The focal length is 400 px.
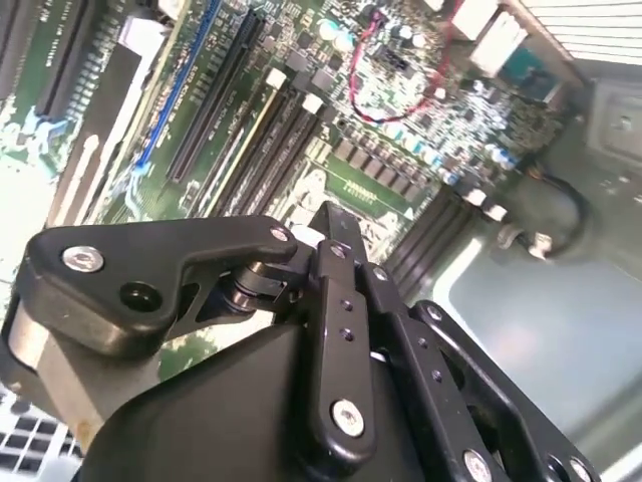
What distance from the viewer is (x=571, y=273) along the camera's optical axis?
209 mm

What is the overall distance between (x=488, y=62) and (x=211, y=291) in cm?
16.4

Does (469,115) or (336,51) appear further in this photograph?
(469,115)

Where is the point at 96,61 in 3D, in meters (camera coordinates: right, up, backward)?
(-0.101, 0.080, -0.177)

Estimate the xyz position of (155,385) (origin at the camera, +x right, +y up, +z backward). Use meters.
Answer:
(-0.027, -0.023, -0.064)

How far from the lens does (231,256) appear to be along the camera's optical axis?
0.306 feet

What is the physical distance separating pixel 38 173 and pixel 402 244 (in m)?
0.208

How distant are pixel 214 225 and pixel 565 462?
92 millimetres

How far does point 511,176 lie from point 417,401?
0.216 meters

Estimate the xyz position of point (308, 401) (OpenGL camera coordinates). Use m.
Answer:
(-0.002, -0.026, -0.064)

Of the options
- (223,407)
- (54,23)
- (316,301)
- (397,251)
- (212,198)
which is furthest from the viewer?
(397,251)

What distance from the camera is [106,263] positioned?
0.070 m

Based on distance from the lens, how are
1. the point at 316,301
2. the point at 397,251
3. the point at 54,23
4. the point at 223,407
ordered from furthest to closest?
1. the point at 397,251
2. the point at 54,23
3. the point at 316,301
4. the point at 223,407

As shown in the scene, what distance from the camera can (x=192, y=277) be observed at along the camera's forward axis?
0.087 m

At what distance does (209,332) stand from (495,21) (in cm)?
23.8

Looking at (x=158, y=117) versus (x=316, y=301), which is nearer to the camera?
(x=316, y=301)

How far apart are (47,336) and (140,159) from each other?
145 millimetres

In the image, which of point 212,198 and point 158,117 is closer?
point 158,117

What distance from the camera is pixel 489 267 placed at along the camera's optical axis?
0.256 m

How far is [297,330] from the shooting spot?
0.086 meters

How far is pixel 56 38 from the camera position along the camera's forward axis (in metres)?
0.171

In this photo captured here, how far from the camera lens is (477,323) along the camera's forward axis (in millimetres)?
245

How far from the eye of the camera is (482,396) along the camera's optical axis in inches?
3.84
